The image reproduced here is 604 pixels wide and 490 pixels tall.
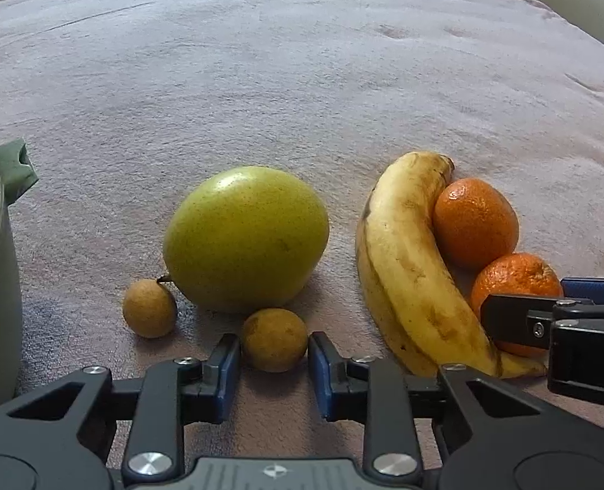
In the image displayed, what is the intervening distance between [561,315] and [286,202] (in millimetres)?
108

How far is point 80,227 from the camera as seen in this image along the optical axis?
0.682 feet

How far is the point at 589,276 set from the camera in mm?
211

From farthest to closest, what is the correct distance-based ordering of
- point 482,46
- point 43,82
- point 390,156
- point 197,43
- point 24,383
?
1. point 482,46
2. point 197,43
3. point 43,82
4. point 390,156
5. point 24,383

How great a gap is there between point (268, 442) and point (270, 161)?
0.543 feet

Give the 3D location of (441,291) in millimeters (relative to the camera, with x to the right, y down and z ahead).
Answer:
(58, 19, 165)

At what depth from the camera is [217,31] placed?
39.8cm

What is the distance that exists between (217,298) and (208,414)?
0.211ft

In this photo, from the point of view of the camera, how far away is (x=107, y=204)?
0.22 metres

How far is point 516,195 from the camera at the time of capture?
0.825ft

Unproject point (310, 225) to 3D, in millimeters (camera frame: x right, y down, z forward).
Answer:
(3, -8, 167)

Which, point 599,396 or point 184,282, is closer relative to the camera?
point 599,396

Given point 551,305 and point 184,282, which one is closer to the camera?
point 551,305

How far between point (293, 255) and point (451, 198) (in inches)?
3.54

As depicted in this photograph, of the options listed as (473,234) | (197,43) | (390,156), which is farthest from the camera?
(197,43)

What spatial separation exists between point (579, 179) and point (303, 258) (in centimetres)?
24.9

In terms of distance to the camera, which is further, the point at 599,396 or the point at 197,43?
the point at 197,43

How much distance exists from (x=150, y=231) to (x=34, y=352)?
0.09 m

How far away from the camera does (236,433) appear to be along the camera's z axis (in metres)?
0.15

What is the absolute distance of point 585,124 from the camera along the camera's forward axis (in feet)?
1.12

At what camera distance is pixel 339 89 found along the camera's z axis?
1.051 feet

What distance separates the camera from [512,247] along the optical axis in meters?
0.19

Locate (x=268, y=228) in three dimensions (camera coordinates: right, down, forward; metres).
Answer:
(-0.012, -0.006, 0.157)
